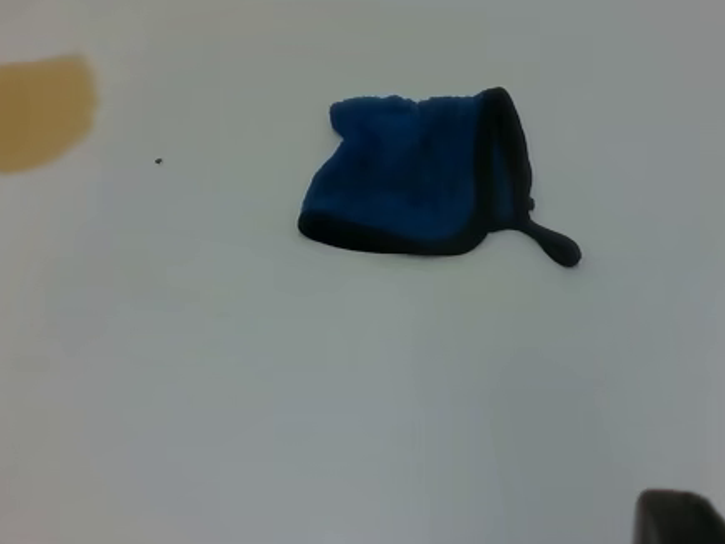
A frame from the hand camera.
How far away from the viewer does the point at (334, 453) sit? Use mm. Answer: 494 mm
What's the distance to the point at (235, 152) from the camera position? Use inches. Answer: 23.5 in
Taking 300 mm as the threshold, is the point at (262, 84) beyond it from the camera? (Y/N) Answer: Y
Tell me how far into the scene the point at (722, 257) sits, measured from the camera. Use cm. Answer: 55.3 cm
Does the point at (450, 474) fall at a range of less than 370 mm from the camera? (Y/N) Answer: N
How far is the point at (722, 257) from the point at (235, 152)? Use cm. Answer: 28.1 cm
